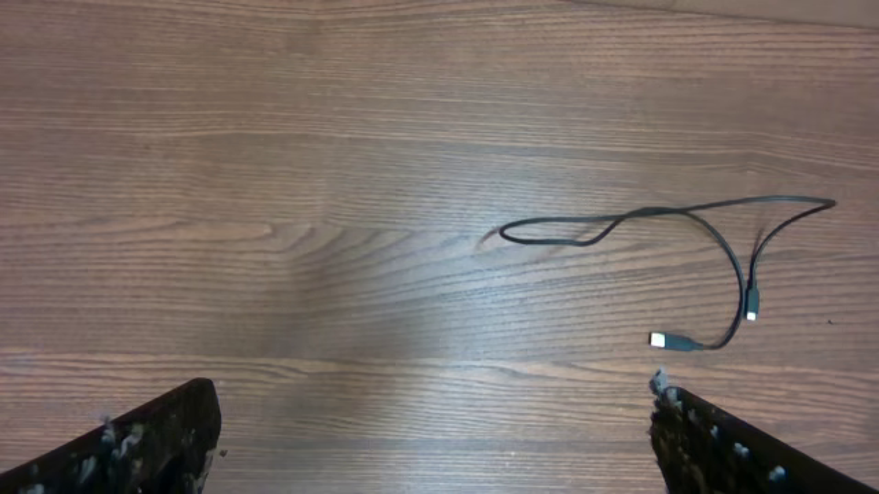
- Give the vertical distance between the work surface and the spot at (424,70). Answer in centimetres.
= 0
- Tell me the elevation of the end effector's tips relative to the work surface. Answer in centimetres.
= 33
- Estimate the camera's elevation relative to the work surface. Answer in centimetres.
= 43
